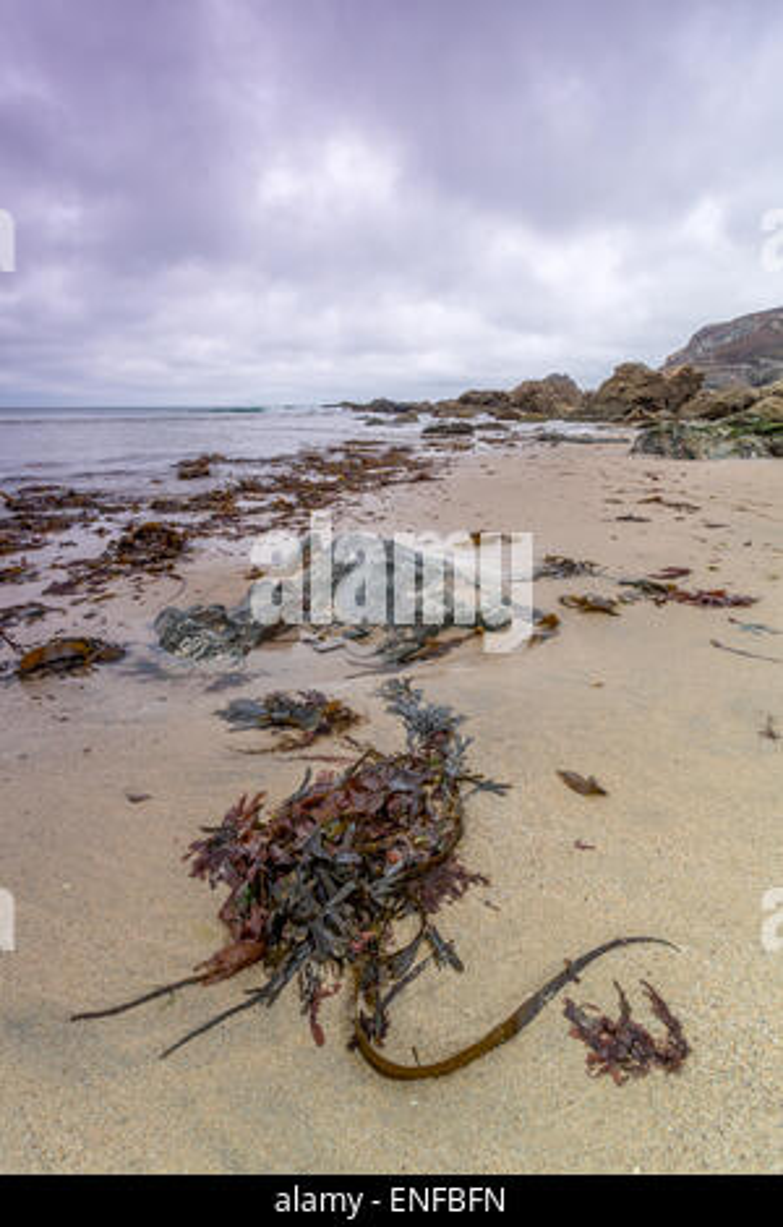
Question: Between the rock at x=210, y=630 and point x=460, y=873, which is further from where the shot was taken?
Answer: The rock at x=210, y=630

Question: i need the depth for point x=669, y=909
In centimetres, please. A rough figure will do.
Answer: 120 cm

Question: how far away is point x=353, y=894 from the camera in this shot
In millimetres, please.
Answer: 1245 mm

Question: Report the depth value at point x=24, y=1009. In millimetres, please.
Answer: 1116 mm

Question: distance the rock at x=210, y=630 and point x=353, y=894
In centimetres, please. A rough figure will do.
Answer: 137 cm

